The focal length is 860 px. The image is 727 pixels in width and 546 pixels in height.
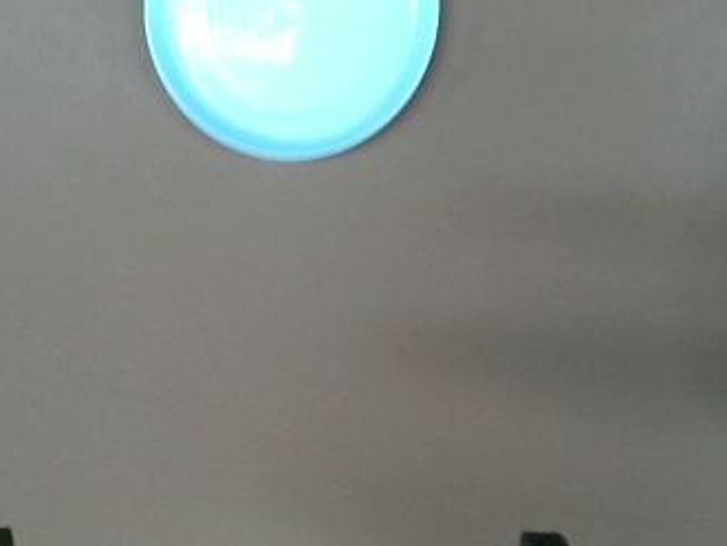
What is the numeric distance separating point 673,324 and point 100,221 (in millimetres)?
393

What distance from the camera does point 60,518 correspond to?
61.9cm

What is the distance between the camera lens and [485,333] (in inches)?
23.04

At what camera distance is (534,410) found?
595mm

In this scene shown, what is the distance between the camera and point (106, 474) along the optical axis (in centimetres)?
61.1

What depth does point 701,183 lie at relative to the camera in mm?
563

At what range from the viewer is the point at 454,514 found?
0.611 metres

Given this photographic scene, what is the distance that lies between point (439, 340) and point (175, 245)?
191 millimetres

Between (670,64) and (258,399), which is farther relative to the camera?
(258,399)

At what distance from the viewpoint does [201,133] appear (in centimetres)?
56.3

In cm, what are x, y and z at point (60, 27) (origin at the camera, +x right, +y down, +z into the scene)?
(-20.0, -16.2, 55.1)

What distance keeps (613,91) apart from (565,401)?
0.210 meters

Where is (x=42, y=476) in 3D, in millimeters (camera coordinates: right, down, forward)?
(-234, 149, 612)

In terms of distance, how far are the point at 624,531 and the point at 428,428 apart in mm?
157

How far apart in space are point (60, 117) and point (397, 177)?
0.230 meters

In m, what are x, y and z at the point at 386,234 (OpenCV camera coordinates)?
(0.015, -0.026, 0.573)

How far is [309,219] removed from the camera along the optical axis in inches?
22.52

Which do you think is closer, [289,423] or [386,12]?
[386,12]

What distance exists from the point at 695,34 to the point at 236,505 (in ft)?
1.453

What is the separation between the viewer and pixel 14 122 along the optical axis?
56.3cm

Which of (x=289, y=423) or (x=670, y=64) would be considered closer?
(x=670, y=64)
